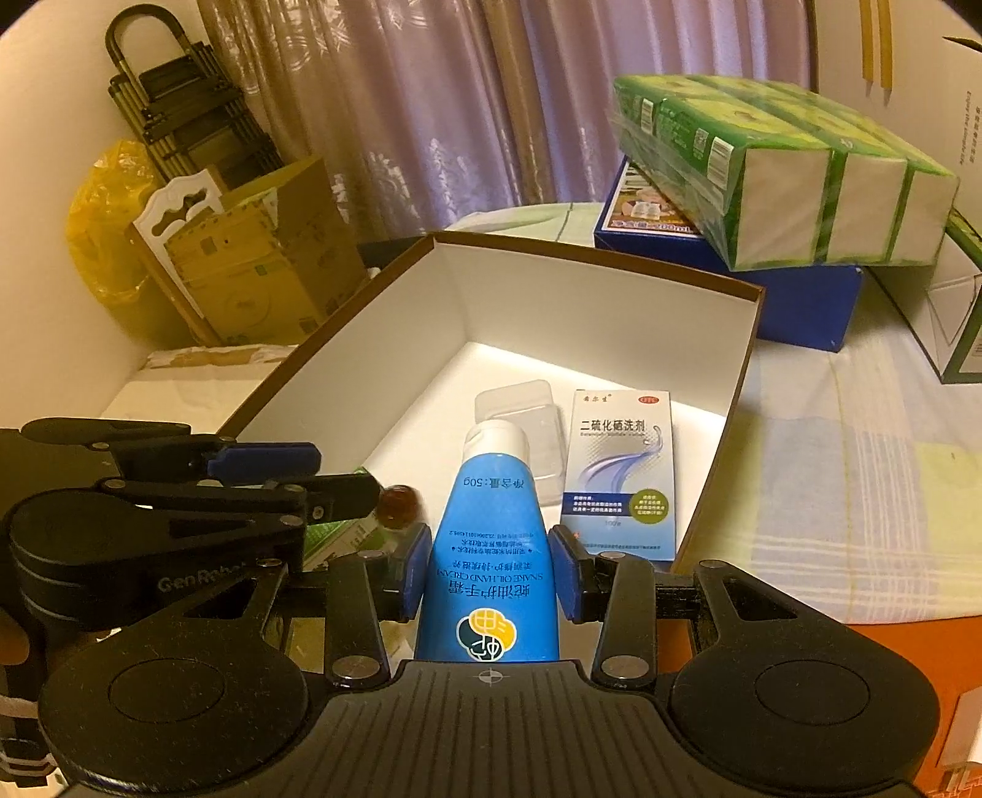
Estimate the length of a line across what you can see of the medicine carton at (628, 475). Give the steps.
Physical span ≈ 6.4 cm
Edge pixels: (566, 475), (674, 475)
Span in the image = 674 − 566 = 108 px
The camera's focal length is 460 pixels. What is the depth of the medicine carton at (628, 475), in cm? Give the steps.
Distance from the camera = focal length × physical span ÷ span in the image = 460 × 6.4 ÷ 108 = 27.3 cm
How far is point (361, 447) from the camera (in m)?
0.350
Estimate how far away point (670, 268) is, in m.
0.250
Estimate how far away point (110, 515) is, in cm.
8.9
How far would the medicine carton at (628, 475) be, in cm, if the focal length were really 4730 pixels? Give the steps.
Distance from the camera = focal length × physical span ÷ span in the image = 4730 × 6.4 ÷ 108 = 280.3 cm
